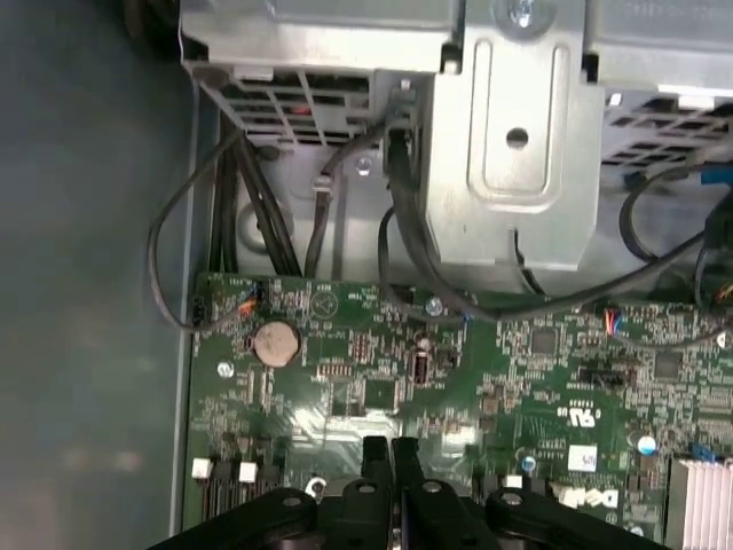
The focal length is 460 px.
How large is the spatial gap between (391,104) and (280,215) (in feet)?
0.28

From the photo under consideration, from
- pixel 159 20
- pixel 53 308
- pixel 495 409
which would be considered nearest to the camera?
pixel 53 308

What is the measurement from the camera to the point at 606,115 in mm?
151

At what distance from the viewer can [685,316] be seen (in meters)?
0.21

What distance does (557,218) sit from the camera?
127mm

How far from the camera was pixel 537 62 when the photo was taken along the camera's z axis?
126 millimetres

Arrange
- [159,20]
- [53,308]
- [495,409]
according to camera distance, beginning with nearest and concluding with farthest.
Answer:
[53,308] < [159,20] < [495,409]

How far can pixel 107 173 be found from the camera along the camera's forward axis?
138mm

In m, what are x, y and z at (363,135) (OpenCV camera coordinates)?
(0.000, -0.060, 0.188)

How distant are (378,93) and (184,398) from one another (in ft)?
0.52

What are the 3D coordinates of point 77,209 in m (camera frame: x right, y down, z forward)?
(-0.079, -0.020, 0.124)

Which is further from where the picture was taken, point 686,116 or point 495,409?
point 495,409

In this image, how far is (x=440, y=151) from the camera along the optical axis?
127 millimetres

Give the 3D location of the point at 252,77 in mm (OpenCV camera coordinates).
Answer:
(-34, -61, 137)

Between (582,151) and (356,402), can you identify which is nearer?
(582,151)

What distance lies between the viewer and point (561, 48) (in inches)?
4.96

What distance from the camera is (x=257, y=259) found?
0.739 ft

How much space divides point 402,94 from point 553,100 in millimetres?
45

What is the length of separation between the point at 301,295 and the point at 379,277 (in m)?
0.04

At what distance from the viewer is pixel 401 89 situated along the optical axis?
0.14 m

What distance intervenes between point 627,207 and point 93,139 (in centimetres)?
20.4

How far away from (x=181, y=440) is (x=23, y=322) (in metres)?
0.12

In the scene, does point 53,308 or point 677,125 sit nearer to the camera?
point 53,308
